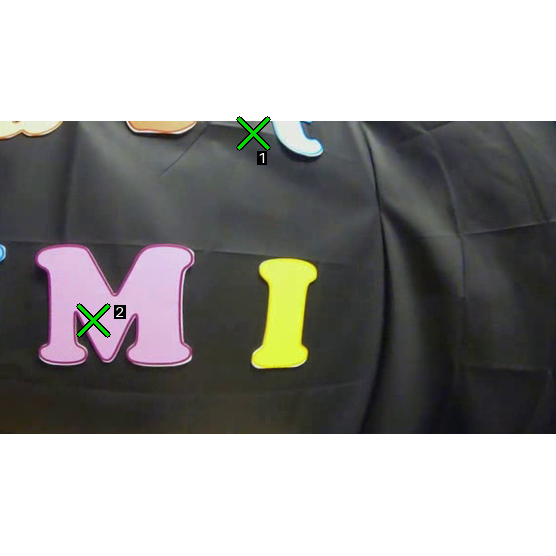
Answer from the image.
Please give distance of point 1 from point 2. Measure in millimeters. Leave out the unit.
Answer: 713
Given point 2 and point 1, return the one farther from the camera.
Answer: point 1
